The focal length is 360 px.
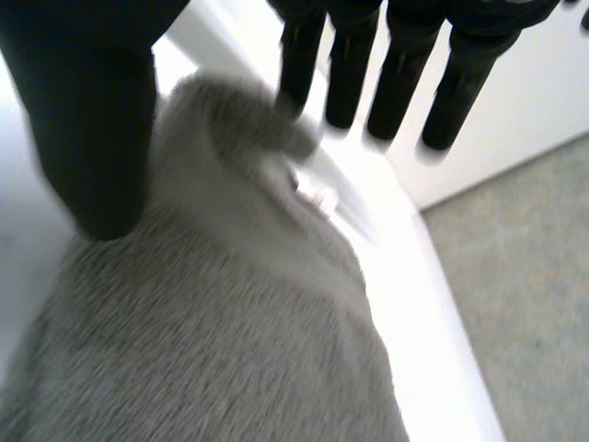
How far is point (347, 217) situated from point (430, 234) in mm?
505

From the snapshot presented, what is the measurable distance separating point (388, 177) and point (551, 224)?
312 mm

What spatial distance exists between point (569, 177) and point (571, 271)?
20.2 centimetres

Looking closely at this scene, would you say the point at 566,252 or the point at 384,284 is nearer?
the point at 384,284

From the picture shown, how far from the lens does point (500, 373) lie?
1.952 feet

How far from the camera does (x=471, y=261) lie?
73.0 cm

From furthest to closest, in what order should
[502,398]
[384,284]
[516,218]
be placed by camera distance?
[516,218], [502,398], [384,284]

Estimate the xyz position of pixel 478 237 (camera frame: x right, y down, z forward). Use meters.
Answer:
(0.389, 0.040, 0.752)

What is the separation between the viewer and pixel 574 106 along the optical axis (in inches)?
26.67

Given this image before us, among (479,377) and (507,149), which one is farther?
(507,149)

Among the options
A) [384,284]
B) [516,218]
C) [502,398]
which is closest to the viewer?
[384,284]

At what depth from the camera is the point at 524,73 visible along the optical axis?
63.6cm

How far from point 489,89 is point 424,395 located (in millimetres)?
562

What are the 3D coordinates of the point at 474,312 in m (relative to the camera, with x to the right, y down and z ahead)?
(0.342, 0.177, 0.674)

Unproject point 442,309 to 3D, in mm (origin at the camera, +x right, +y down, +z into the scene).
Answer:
(240, 146, 574)

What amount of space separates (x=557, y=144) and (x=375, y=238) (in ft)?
1.82

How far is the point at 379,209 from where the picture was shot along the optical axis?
530 millimetres

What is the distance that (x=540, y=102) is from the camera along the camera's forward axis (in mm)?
674

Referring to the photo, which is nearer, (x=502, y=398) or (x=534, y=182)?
(x=502, y=398)

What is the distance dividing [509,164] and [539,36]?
0.26 metres

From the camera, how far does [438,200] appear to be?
83.8 cm

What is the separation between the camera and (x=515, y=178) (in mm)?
769

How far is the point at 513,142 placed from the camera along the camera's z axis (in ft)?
2.40
